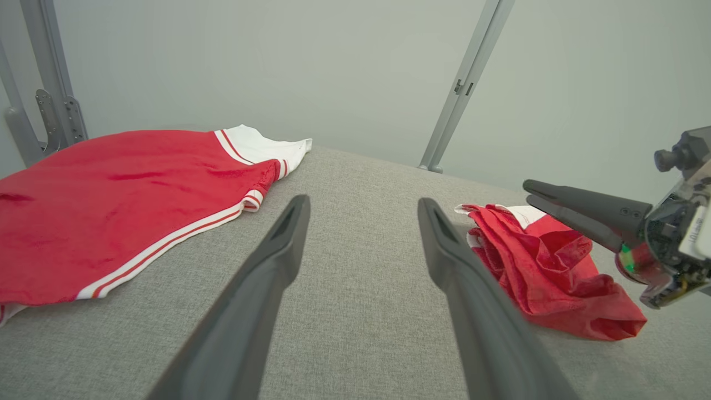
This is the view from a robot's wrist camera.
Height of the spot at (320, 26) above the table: 11.8 cm.
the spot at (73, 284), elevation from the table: 1.5 cm.
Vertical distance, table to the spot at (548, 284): 4.6 cm.
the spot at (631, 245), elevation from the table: 11.9 cm.
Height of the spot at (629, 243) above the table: 11.9 cm.
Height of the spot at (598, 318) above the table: 2.9 cm.
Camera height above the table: 20.6 cm.
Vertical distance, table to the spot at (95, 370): 0.0 cm.
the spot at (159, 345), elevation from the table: 0.0 cm.
